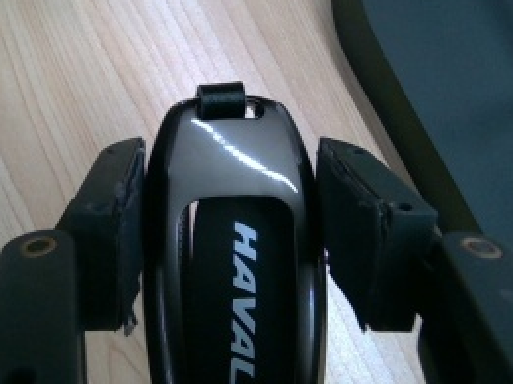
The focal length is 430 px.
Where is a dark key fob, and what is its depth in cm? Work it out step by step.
Pixel: (233, 294)
Edges: (145, 233), (320, 233)
Size in the image = 320 - 145 = 175 px
Actual size ~ 3.4 cm
Depth = focal length * actual size / size in the image = 430 * 3.4 / 175 = 8.4 cm
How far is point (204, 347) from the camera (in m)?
0.087
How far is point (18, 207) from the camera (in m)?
0.197
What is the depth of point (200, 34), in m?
0.217
